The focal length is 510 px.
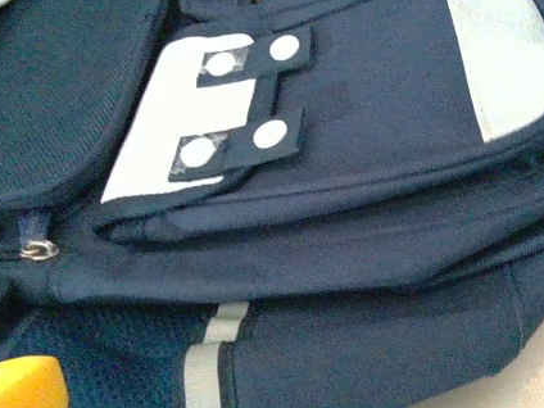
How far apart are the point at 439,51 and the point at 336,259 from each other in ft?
0.318

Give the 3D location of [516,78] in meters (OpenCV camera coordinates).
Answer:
(0.087, -0.044, 0.173)

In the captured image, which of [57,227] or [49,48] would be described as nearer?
[57,227]

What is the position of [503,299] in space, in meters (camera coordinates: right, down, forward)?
(0.071, 0.029, 0.149)

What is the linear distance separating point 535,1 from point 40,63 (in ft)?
0.780

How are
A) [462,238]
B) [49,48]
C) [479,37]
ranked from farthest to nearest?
[49,48] > [479,37] > [462,238]

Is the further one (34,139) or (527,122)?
(34,139)

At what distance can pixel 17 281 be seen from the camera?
0.187 m

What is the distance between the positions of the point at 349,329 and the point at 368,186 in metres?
0.047

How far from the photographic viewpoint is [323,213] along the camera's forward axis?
0.172 meters

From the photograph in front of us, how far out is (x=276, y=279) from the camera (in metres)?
0.165

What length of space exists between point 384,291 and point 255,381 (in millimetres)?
49

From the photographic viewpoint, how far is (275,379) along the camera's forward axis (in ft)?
0.489

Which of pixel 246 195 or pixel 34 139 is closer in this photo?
pixel 246 195

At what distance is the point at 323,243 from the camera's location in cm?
16.9

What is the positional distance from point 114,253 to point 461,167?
0.420 ft

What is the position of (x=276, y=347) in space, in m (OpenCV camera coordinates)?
(0.002, 0.044, 0.154)

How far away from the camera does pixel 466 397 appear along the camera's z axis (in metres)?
0.164

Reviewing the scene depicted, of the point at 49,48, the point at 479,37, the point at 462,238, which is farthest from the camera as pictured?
the point at 49,48

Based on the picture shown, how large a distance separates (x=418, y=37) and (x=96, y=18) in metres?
0.181

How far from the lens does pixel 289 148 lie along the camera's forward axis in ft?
0.624

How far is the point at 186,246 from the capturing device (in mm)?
187

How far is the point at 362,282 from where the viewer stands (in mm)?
155
